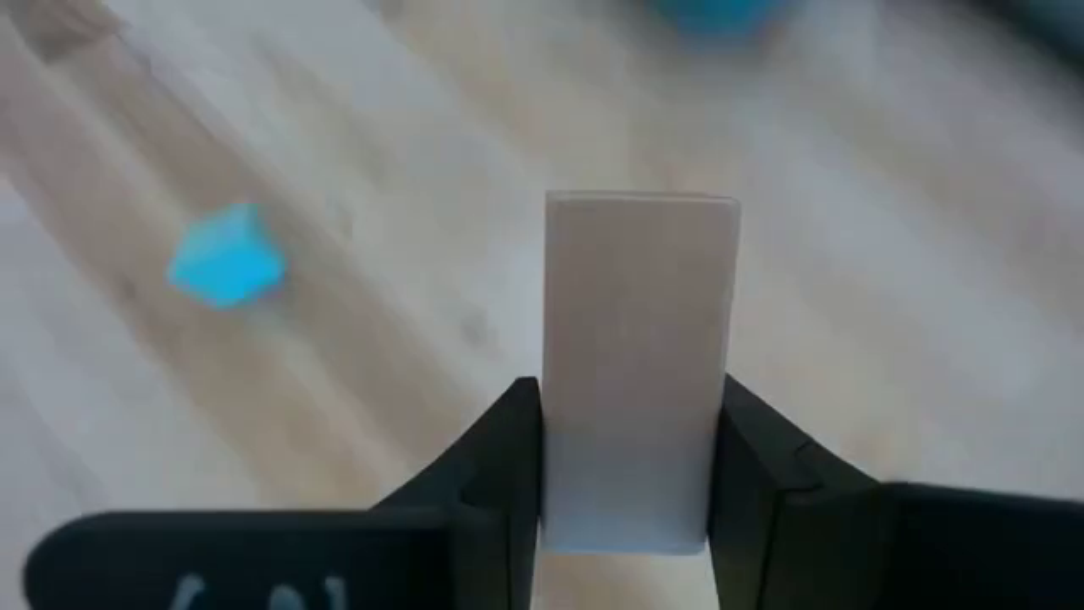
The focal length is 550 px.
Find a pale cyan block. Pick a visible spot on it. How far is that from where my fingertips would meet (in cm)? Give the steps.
Where the fingertips would meet: at (601, 401), depth ≈ 10.9 cm
Pale cyan block: at (227, 265), depth ≈ 20.7 cm
Ahead = object depth − fingertip depth = 20.7 − 10.9 = 9.8 cm
Right of the fingertips ≈ -13.2 cm
Down from the fingertips ≈ -3.5 cm
Total distance = √(ahead² + right² + down²) = √(9.8² + (-13.2)² + (-3.5)²) = 16.8 cm
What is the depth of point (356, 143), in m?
0.257
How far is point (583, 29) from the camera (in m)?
0.284
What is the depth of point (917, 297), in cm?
25.1
